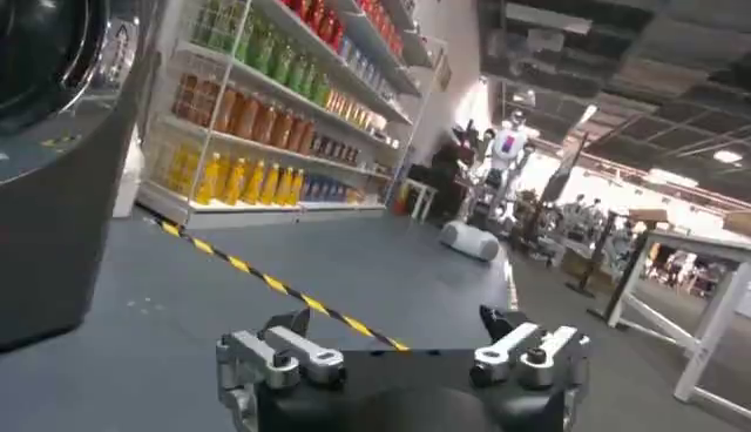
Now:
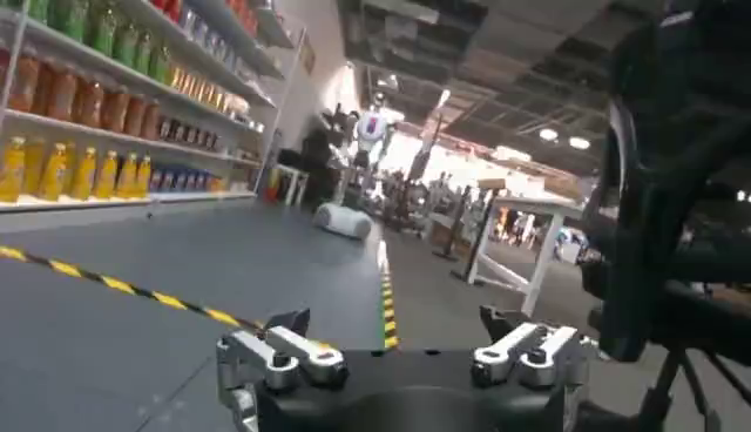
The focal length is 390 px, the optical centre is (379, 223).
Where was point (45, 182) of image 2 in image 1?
[228, 189]
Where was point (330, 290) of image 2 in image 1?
[456, 311]
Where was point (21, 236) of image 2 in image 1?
[210, 233]
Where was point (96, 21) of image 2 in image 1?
[277, 56]
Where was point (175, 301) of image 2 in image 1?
[318, 304]
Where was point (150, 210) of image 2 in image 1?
[298, 216]
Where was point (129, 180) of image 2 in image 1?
[286, 189]
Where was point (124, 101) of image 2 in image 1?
[289, 121]
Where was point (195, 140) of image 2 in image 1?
[339, 155]
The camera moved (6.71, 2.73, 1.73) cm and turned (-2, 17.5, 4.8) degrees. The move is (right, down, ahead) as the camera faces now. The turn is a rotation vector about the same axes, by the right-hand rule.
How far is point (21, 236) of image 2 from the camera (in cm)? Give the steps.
Same point in image 1: (210, 233)
Lens distortion: small
With the camera's turn undone = (210, 233) rotated by (2, -17.5, -4.8) degrees = (43, 243)
Shift in x = 43 - 21 = 22 px
Pixels from centre = 43 - 379 = -336 px
Depth = (focal length * move right - pixels from centre * move ahead) / shift = (390 * 6.71 - (-336) * 1.73) / 22 = (2616.9 - (-581.28)) / 22 = 3198.18 / 22 = 145.4 cm
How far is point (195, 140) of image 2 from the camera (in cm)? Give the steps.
Same point in image 1: (339, 155)
Lens distortion: small
With the camera's turn undone = (339, 155) rotated by (2, -17.5, -4.8) degrees = (203, 144)
Shift in x = 203 - 195 = 8 px, too small to triangulate
Depth ~ 277.4 cm
